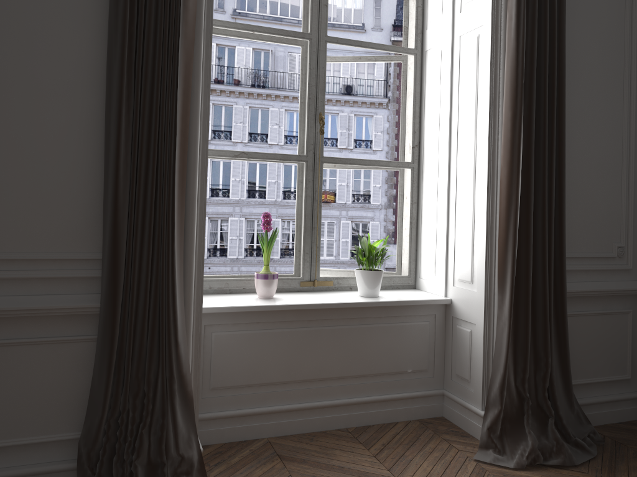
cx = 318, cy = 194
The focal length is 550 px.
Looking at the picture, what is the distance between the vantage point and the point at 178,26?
2.29m

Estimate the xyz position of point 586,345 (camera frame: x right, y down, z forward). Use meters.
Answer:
(1.54, 0.87, 3.15)

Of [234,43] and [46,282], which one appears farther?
[234,43]

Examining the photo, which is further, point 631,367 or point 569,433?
point 631,367

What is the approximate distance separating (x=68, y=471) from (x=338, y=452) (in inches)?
47.9

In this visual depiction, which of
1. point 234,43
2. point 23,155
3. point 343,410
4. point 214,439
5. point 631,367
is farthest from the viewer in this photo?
point 234,43

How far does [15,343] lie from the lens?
84.0 inches

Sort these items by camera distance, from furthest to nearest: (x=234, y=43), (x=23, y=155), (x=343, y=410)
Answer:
(x=234, y=43) → (x=343, y=410) → (x=23, y=155)

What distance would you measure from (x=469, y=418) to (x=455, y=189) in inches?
49.8

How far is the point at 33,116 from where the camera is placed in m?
2.17

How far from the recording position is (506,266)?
9.23 feet

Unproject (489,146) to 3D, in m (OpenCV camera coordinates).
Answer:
(0.91, -0.25, 2.93)

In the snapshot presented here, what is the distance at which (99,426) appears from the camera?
2.12 meters

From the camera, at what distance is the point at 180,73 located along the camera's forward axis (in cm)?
226

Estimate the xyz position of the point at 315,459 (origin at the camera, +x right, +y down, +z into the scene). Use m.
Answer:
(-0.02, 1.26, 2.61)

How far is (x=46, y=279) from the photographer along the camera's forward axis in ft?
7.17

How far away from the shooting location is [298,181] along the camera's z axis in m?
3.41

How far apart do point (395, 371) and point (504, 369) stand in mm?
632

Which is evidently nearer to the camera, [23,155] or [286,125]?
[23,155]

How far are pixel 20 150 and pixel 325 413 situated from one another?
1980 millimetres

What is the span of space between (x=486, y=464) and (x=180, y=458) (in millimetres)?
1436

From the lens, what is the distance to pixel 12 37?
2151 millimetres

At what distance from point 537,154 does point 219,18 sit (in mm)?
4185
